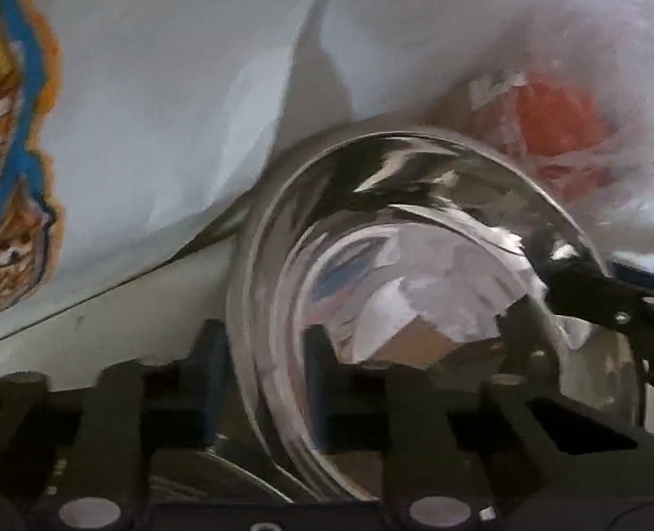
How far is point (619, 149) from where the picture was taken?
22.6 centimeters
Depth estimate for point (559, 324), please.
23.1 centimeters
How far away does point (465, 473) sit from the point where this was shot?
7.2 centimeters
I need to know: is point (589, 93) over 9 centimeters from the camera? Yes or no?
yes
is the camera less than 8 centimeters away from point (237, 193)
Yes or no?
no
